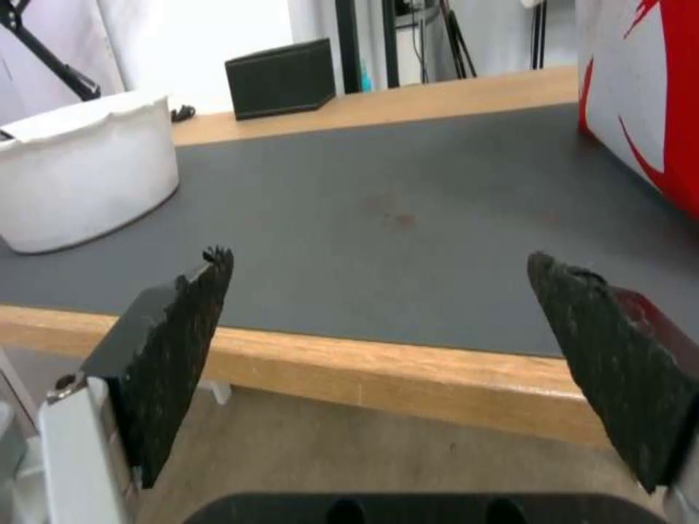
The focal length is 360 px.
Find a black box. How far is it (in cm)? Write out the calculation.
Pixel: (290, 78)
Endpoints: (231, 92), (333, 71)
Size in pixels = √((333 - 231)² + (92 - 71)²) = 104 px
Actual size ≈ 22.6 cm
Depth = focal length × actual size / size in pixels = 360 × 22.6 / 104 = 78.2 cm
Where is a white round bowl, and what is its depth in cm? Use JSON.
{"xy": [88, 166], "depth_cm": 36.7}
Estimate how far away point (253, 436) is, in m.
1.163
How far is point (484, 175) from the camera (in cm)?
36.0
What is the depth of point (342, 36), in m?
0.923
